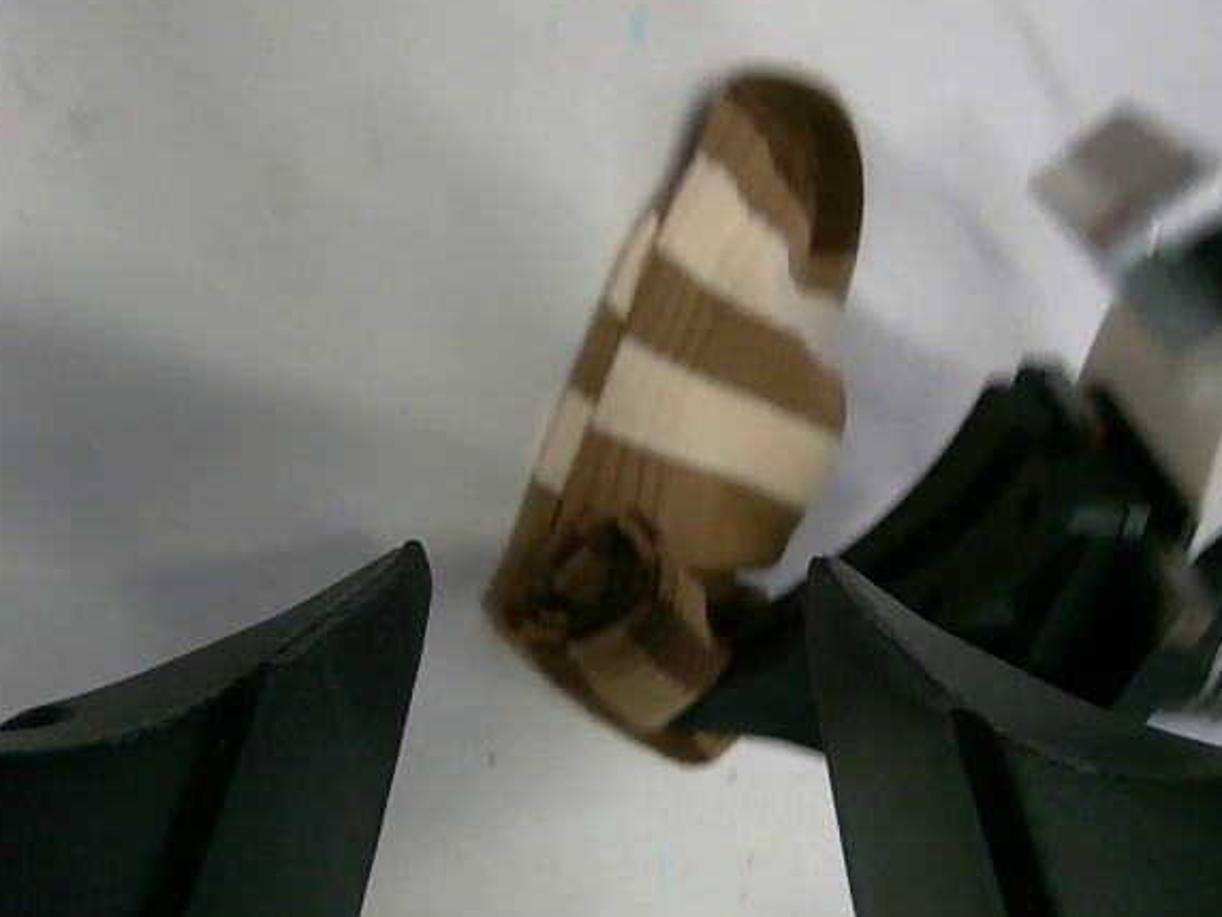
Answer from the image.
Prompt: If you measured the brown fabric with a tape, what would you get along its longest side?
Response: It's 7in long.

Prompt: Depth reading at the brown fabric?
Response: Estimated at 9in.

